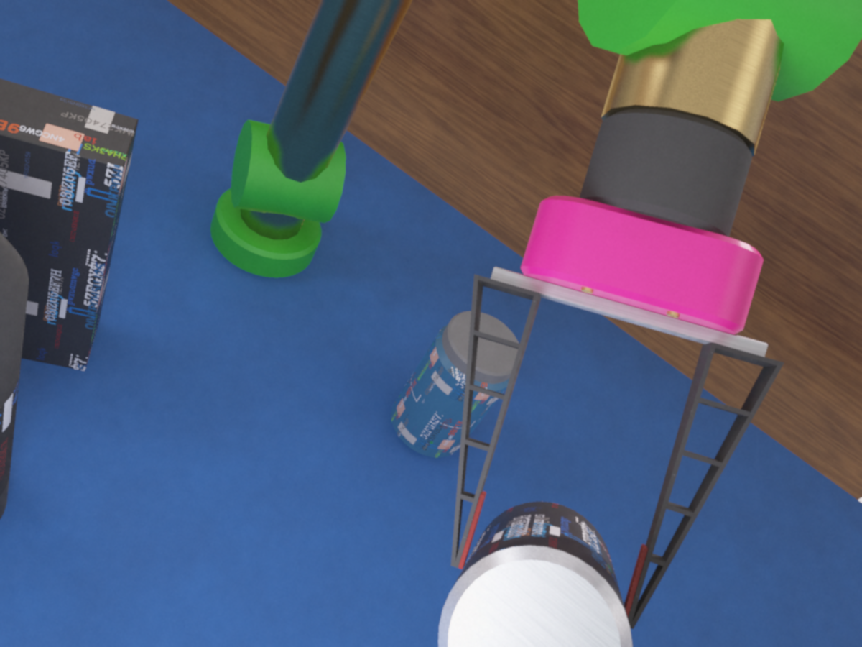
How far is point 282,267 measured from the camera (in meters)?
0.834

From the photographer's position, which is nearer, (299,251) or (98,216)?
(98,216)

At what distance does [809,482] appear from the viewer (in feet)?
3.213

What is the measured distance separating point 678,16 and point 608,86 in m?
0.720

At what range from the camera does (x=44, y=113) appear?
0.545 meters

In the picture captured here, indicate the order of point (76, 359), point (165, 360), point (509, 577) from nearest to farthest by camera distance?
point (509, 577) < point (76, 359) < point (165, 360)

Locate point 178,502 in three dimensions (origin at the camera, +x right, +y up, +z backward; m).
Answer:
(-0.197, -0.139, -0.652)

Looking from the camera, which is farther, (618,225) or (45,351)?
(45,351)

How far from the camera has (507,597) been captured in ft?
0.935

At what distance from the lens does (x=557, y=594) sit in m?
0.282

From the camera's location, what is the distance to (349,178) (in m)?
1.001

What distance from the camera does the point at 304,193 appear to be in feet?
2.568

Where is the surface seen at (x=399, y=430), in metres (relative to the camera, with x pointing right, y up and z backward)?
(-0.029, -0.098, -0.769)

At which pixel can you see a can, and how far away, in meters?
(536, 585), 0.284 meters

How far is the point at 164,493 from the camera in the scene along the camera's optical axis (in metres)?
0.653

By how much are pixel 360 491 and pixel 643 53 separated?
49.0 cm

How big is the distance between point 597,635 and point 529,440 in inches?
22.29

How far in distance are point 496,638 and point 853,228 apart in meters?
0.841
